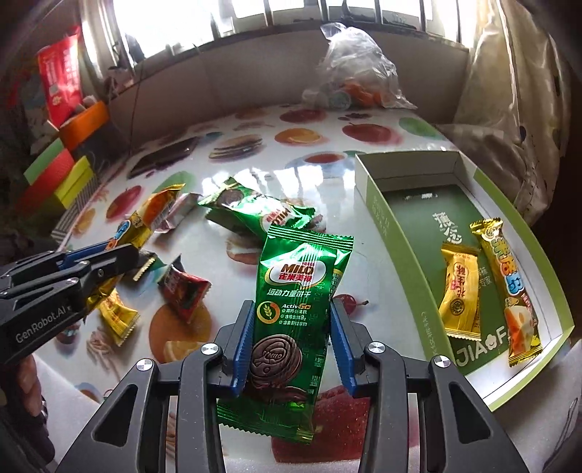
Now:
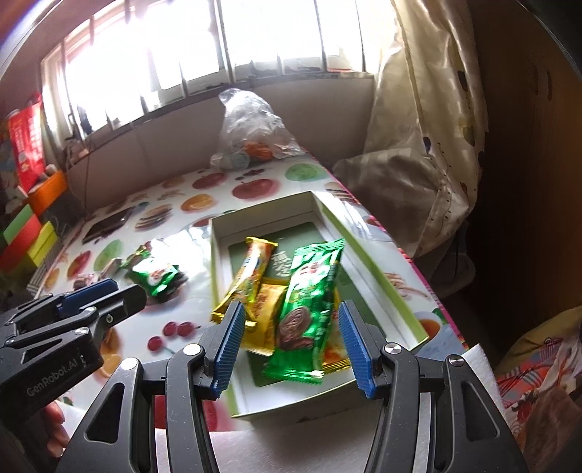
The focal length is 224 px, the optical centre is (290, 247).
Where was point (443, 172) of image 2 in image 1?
[532, 165]
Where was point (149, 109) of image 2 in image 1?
[221, 34]
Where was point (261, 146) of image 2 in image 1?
[365, 90]
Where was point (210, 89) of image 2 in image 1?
[298, 22]
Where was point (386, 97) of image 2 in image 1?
[481, 74]
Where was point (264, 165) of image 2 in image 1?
[367, 111]
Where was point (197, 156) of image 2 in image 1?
[279, 90]
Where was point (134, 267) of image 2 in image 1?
[230, 206]
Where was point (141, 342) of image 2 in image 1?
hidden
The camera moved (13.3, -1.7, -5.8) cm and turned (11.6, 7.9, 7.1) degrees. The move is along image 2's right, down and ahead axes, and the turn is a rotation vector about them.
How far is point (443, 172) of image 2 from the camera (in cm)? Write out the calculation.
Same point in image 1: (532, 165)
Lens distortion: too large to triangulate
Depth ≈ 42.7 cm
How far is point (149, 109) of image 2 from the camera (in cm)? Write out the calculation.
Same point in image 1: (221, 34)
Lens distortion: too large to triangulate
Depth ≈ 47.7 cm
